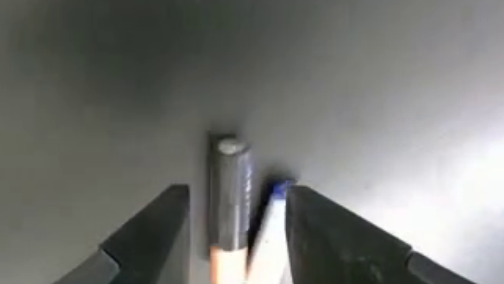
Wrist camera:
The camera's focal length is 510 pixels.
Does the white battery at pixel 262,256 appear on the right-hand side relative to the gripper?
Yep
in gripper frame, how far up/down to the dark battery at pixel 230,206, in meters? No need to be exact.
0.02 down
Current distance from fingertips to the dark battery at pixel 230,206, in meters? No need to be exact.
0.04
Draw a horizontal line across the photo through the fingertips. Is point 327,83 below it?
Nope
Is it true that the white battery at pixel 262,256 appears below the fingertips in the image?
Yep
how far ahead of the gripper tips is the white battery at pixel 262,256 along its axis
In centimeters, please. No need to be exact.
4
